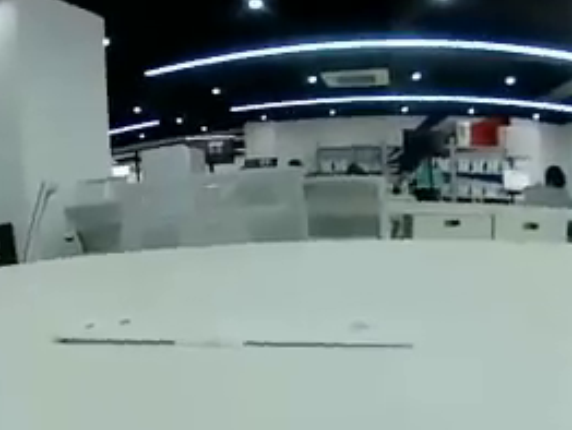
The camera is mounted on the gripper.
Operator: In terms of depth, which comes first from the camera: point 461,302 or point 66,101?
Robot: Point 461,302.
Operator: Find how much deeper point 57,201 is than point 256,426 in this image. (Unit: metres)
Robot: Close to 2.29 metres.
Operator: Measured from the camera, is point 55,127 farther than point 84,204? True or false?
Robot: true
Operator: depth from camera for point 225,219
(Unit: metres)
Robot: I'd estimate 1.14 metres.
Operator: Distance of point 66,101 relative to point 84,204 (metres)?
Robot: Somewhere around 0.97 metres.
